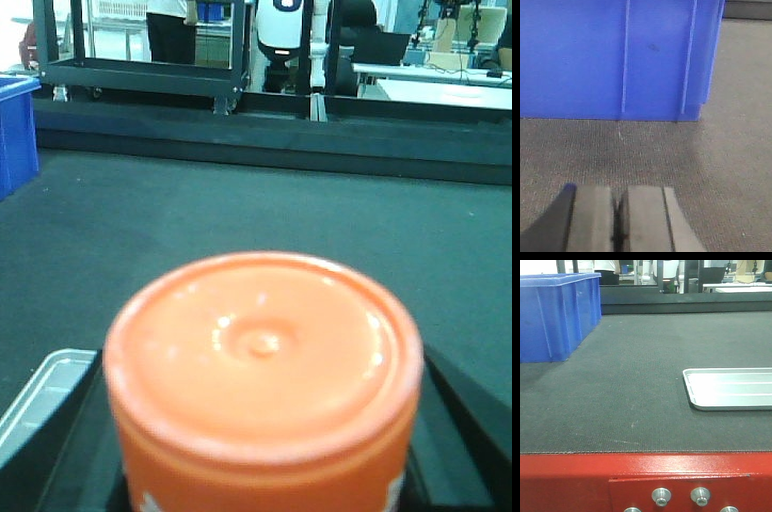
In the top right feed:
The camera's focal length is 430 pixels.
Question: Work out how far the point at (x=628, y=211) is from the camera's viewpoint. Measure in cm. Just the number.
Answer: 10.1

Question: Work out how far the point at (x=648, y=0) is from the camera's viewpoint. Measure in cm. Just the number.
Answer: 42.8

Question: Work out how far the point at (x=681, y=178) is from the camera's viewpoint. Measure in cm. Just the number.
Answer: 39.4

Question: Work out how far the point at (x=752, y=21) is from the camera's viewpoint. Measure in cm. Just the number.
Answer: 104.2

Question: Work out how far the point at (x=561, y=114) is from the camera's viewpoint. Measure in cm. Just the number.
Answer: 48.1

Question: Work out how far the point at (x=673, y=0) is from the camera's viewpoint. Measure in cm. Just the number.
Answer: 43.3

